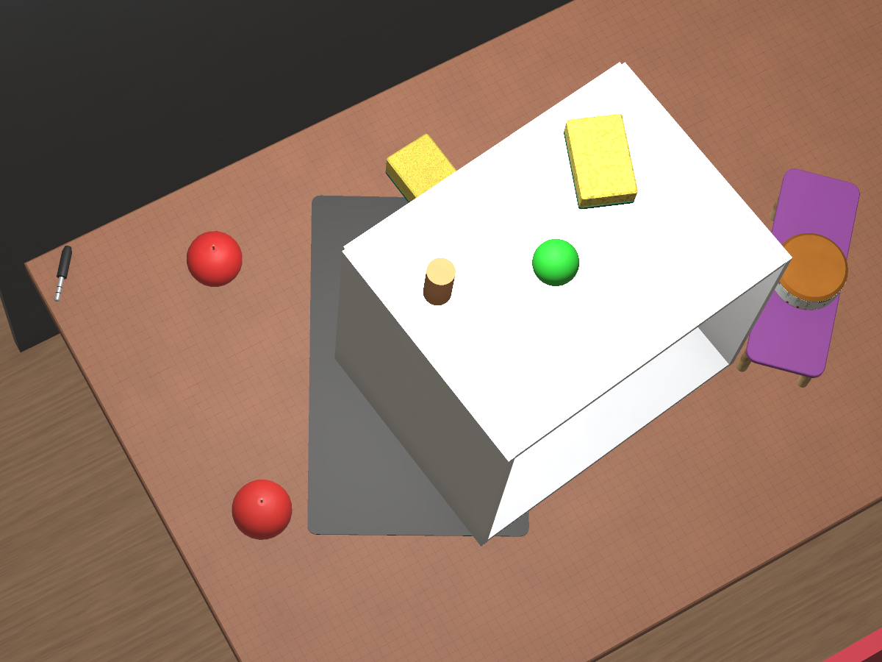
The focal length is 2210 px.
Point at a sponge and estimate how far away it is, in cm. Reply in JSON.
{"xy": [600, 161], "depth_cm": 230.1}
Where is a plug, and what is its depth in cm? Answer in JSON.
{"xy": [62, 270], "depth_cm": 258.3}
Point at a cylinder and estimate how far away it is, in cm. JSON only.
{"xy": [439, 281], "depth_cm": 221.1}
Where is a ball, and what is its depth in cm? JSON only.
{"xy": [556, 262], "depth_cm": 223.8}
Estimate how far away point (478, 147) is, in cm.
268.9
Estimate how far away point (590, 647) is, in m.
2.479
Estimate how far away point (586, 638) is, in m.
2.482
